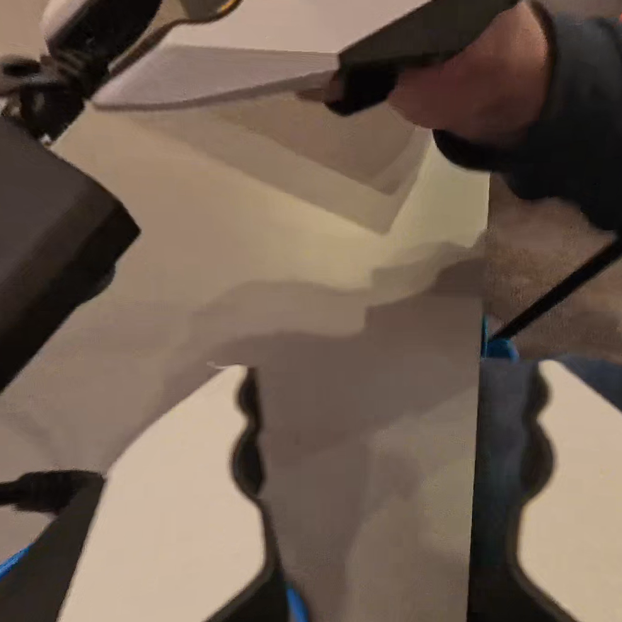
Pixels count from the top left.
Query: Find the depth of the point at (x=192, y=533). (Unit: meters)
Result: 0.077m
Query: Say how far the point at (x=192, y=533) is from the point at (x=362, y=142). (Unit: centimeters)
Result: 36.9cm
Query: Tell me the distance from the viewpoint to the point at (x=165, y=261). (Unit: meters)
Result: 0.331m
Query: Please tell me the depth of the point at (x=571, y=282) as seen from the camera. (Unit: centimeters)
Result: 81.7cm
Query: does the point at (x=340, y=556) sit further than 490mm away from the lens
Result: No
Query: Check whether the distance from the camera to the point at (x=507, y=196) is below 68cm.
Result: No
